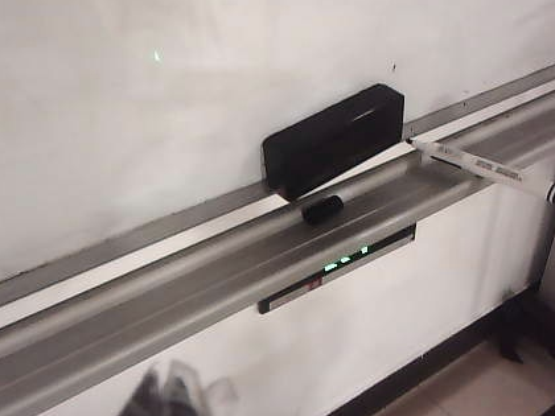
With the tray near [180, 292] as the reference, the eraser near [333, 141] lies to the right in the picture.
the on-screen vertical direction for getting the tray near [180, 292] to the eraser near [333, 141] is up
